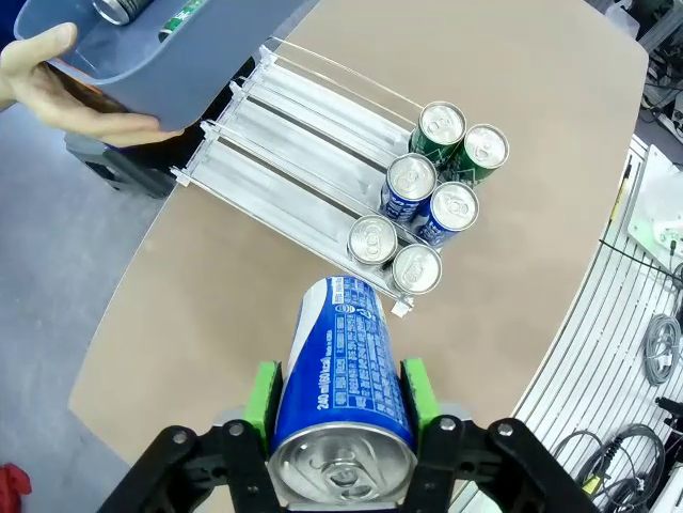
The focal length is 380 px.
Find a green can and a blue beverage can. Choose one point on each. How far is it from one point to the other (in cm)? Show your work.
Green can: at (438, 134), depth ≈ 38.6 cm
Blue beverage can: at (451, 211), depth ≈ 37.8 cm
Gap across the image ≈ 8.4 cm
Depth gap = 38.6 - 37.8 = 0.8 cm
Straight-line distance = sqrt(gap across the image^2 + depth gap^2) = sqrt(8.4^2 + 0.8^2) = 8.4 cm
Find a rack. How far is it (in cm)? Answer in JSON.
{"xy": [300, 150], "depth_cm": 52.9}
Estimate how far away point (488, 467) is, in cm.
9.6
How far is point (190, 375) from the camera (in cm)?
50.9
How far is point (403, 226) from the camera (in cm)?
47.7
